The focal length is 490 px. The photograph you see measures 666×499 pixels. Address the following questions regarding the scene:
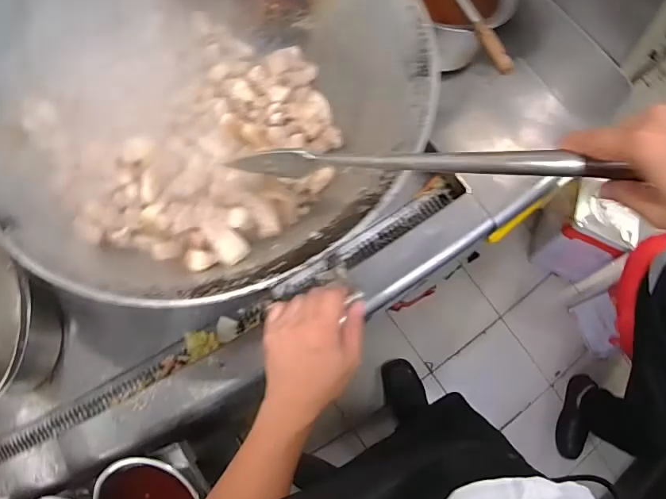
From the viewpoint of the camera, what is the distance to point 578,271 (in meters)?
1.603

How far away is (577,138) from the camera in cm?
31.3

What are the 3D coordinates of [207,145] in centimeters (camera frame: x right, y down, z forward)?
(-17.0, -13.8, 63.4)

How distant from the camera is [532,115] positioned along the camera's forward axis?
0.921 metres

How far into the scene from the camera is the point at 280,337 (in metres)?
0.486

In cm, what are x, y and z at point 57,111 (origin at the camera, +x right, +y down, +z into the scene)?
(-41.3, -19.2, 62.5)

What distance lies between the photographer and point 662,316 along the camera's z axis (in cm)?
104.7

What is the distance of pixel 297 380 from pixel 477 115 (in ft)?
2.274

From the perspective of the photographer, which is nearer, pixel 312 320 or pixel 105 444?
pixel 312 320

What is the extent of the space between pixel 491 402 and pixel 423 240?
0.978 metres

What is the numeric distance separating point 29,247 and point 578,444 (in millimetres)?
1685

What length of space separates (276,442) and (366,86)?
20.12 inches

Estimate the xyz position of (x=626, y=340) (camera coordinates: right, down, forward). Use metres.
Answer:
(0.843, 0.292, 1.221)

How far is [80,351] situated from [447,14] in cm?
100.6

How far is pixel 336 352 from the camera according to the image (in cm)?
48.9

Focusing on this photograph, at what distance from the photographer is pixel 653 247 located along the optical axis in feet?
3.888

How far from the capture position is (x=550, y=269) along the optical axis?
1616 millimetres

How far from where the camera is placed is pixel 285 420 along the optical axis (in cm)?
47.3

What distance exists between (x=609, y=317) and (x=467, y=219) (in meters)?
0.883
